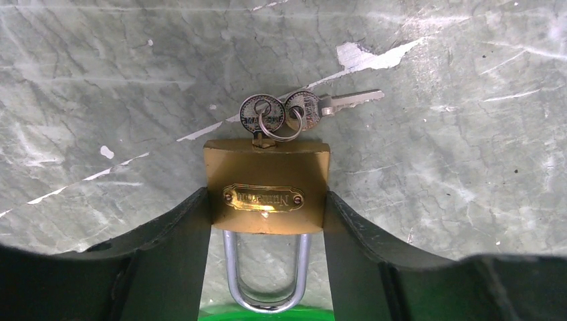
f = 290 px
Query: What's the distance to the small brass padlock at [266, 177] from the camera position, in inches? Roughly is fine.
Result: Close to 5in.
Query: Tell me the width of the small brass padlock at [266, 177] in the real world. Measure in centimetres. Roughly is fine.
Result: 6cm wide.
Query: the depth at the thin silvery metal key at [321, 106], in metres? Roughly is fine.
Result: 0.13m from the camera.
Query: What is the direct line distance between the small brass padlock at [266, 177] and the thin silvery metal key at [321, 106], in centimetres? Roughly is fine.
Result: The distance is about 4cm.
